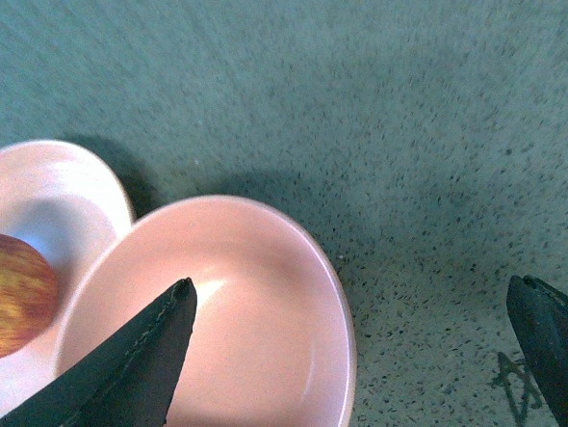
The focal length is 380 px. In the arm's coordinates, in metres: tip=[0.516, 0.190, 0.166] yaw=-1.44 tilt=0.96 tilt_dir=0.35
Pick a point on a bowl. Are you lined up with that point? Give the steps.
Bowl: pixel (242, 321)
Spot straight below the gripper: (383, 324)
Gap right in the image ~ -0.075 m
Gap up in the image ~ 0.002 m
Image right, in the arm's axes = (cos(yaw), sin(yaw)) = (cos(-1.44), sin(-1.44)) = (0.130, -0.991)
Image up, in the arm's axes = (-sin(yaw), cos(yaw)) = (0.991, 0.130)
Move = gap right * image right + gap up * image up = -0.075 * (0.130, -0.991) + 0.002 * (0.991, 0.130) = (-0.008, 0.075) m
Goal = tip + move = (0.516, 0.190) + (-0.008, 0.075) = (0.508, 0.265) m
Distance to move = sqrt((-0.008)**2 + 0.075**2) = 0.075 m
Lined up (within 0.02 m)? 0.075 >= 0.02, so no
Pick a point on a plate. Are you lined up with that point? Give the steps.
Plate: pixel (53, 200)
Spot straight below the gripper: (383, 324)
Gap right in the image ~ -0.227 m
Gap up in the image ~ 0.085 m
Image right, in the arm's axes = (cos(yaw), sin(yaw)) = (cos(-1.44), sin(-1.44)) = (0.130, -0.991)
Image up, in the arm's axes = (-sin(yaw), cos(yaw)) = (0.991, 0.130)
Move = gap right * image right + gap up * image up = -0.227 * (0.130, -0.991) + 0.085 * (0.991, 0.130) = (0.055, 0.236) m
Goal = tip + move = (0.516, 0.190) + (0.055, 0.236) = (0.571, 0.426) m
Distance to move = sqrt(0.055**2 + 0.236**2) = 0.242 m
Lined up (within 0.02 m)? 0.242 >= 0.02, so no
